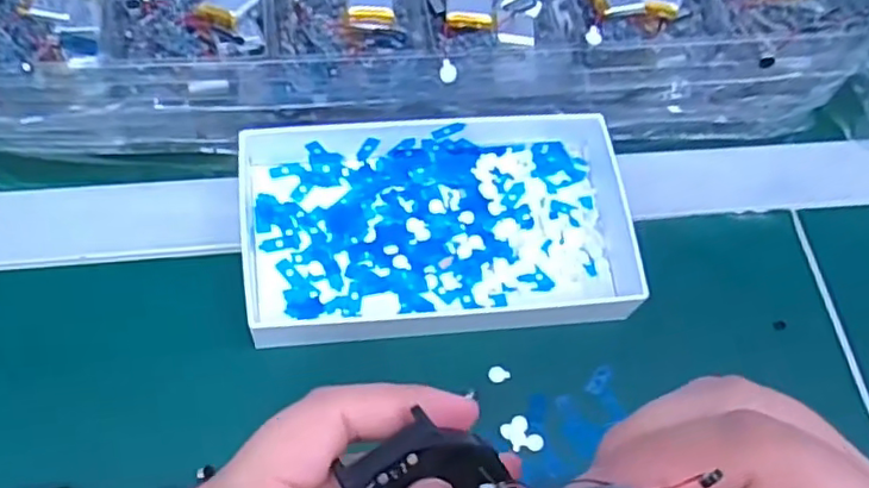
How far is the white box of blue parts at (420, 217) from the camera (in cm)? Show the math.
Endpoints: (240, 239), (629, 209)
Actual span ≈ 18.4 cm
Span in pixels = √((629 - 240)² + (239 - 209)²) = 390 px
Focal length ≈ 710 px
Depth = focal length · actual span / span in pixels = 710 · 18.4 / 390 = 33.5 cm
